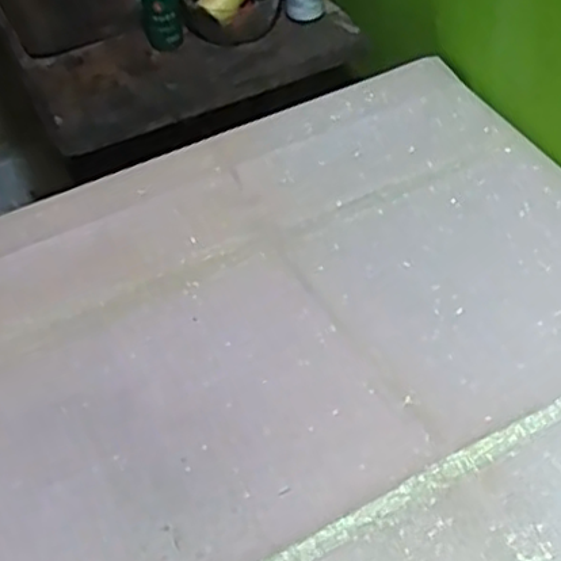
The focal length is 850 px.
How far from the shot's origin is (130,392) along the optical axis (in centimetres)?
68.2

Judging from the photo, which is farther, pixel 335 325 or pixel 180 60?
pixel 180 60

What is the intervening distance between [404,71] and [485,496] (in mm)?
511

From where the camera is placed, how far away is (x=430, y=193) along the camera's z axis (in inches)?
32.36

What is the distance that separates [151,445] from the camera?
65.2 centimetres

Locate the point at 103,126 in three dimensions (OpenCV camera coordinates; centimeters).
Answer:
(-20.1, -17.5, 95.4)

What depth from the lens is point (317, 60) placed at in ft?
3.285

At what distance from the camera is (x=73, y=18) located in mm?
1132

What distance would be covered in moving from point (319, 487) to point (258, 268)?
0.720 feet

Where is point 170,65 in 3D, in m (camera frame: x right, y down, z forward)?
(-0.131, -0.256, 0.995)

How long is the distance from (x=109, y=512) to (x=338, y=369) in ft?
0.692

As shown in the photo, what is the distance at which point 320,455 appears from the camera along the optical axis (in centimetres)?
64.5

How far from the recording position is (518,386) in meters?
0.672

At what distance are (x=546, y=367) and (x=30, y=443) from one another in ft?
1.349

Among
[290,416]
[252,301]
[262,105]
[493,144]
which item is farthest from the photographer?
[262,105]

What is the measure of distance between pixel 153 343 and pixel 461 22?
0.533 metres

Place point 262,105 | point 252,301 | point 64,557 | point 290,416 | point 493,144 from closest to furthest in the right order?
point 64,557, point 290,416, point 252,301, point 493,144, point 262,105

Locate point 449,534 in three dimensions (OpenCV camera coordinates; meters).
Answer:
(0.118, 0.177, 0.600)

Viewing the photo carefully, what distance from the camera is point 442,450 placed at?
2.112 ft

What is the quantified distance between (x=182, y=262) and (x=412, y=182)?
244 millimetres

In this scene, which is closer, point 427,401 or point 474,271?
point 427,401

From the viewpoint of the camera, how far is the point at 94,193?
2.761 ft
